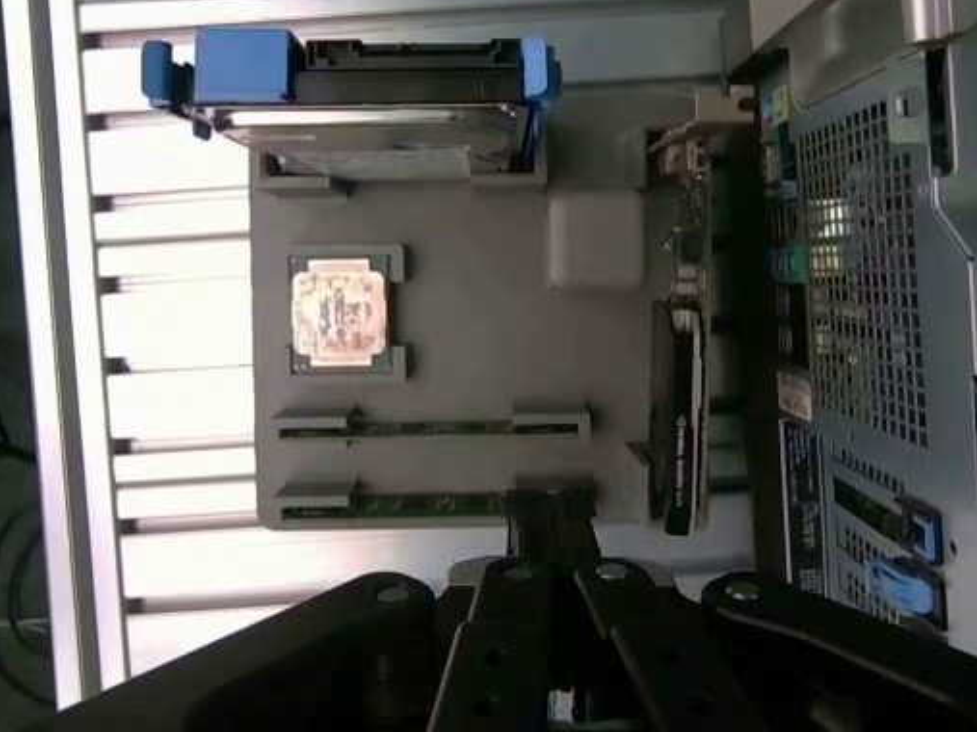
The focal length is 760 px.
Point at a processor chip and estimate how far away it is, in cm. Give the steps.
Location: (338, 297)
Edges: (337, 261), (341, 367)
Size in the image = √((341 − 337)² + (367 − 261)²) = 106 px
True size ≈ 4.9 cm
Depth = focal length × true size / size in the image = 760 × 4.9 / 106 = 35.1 cm
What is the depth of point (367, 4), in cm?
37.3
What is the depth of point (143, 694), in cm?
7.7
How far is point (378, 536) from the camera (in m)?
0.372
